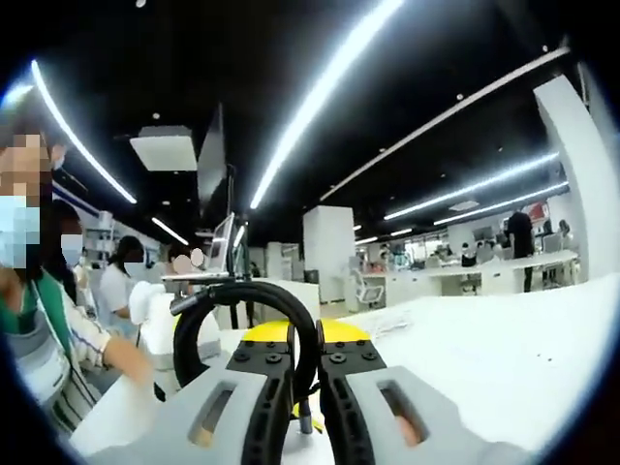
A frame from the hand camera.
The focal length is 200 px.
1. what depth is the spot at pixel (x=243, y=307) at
183.3 centimetres.
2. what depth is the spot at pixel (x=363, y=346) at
7.7 centimetres.
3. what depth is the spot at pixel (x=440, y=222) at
475.9 centimetres.
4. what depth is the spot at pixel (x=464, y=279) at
239.1 centimetres.
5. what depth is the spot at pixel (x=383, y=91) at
181.3 centimetres.
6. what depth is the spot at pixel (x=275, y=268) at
541.1 centimetres.
